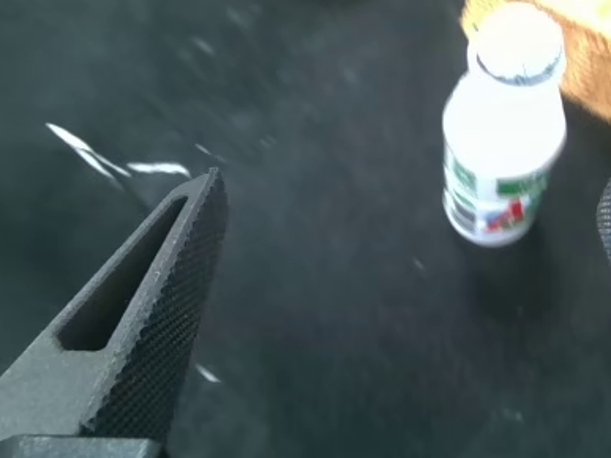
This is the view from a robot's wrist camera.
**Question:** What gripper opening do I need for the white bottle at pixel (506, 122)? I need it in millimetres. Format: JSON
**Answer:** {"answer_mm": 49}

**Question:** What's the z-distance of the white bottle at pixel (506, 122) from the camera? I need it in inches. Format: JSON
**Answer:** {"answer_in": 7.8}

